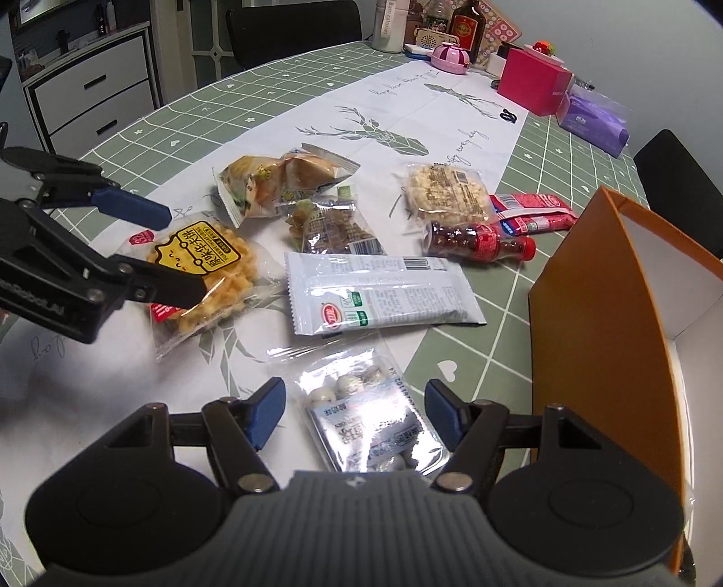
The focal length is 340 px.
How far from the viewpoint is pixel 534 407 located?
198 mm

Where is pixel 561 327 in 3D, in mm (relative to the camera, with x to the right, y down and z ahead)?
(131, 15, 190)

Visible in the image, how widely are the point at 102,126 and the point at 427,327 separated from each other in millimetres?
2025

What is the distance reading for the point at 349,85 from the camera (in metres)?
0.487

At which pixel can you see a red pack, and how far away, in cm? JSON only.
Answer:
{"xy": [531, 212], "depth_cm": 30.5}

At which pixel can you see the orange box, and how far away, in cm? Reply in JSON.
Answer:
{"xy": [588, 316], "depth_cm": 16.1}

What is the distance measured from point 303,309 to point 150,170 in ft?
0.924

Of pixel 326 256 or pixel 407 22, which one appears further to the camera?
pixel 407 22

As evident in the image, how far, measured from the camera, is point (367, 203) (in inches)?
11.72

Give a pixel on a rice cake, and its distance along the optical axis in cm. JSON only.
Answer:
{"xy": [445, 190], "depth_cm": 28.7}

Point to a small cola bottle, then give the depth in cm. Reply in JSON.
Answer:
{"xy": [479, 239], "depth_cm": 24.8}

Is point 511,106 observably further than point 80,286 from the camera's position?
Yes

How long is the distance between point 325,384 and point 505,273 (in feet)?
0.580

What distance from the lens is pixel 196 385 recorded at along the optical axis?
187mm

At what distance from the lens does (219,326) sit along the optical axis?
212 millimetres

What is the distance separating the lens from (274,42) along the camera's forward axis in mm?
601

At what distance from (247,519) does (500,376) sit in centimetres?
20.4

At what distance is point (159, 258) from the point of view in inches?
7.66

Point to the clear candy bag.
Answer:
(371, 413)

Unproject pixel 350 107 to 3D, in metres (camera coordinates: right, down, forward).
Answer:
(-0.011, -0.283, 0.426)

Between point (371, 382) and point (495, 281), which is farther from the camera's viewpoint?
point (495, 281)

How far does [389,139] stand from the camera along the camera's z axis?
0.377 m
